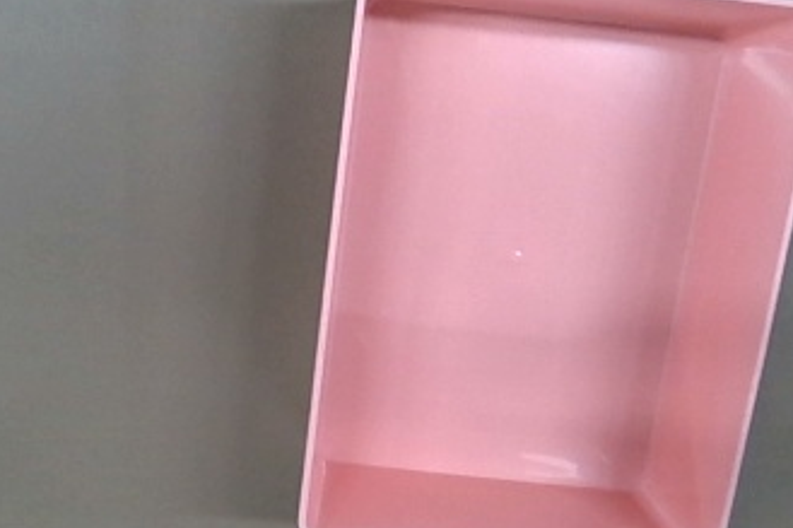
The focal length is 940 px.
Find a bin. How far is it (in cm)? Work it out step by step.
Position in the image: (767, 285)
Opposite edges: (327, 246), (775, 298)
Apparent size = sqrt((775 - 327)**2 + (298 - 246)**2) = 451 px
Real size ~ 25.8 cm
Distance = focal length * real size / apparent size = 940 * 25.8 / 451 = 53.8 cm
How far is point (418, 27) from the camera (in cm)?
56.8
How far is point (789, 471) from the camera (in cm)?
62.1
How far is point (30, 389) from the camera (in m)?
0.620
